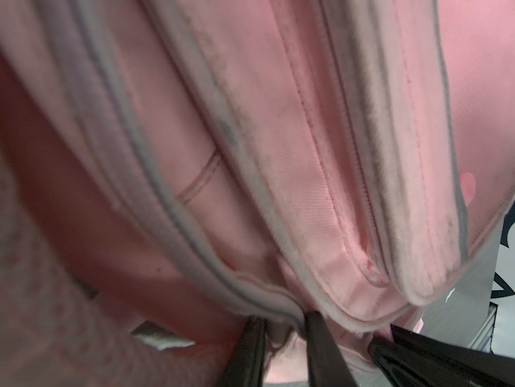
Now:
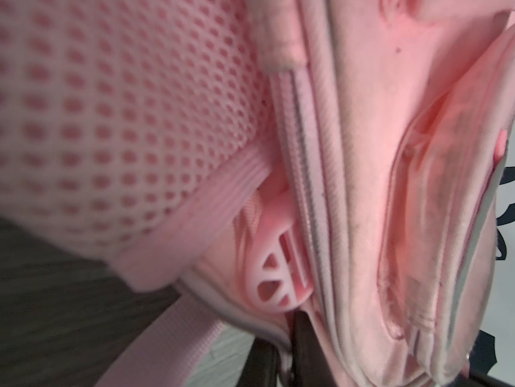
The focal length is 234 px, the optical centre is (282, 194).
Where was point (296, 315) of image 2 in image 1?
moved
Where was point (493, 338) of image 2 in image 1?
out of view
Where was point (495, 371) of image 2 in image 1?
out of view
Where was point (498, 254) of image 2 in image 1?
out of view
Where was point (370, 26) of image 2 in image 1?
out of view
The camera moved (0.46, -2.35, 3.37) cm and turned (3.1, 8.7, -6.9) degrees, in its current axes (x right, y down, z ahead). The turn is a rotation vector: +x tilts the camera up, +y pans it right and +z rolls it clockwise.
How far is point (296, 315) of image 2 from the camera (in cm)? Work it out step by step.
Same point in image 1: it moved, so can't triangulate
Estimated depth ≈ 8.7 cm
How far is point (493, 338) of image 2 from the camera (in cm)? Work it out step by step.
Same point in image 1: out of view, so can't triangulate
Estimated depth ≈ 51.8 cm
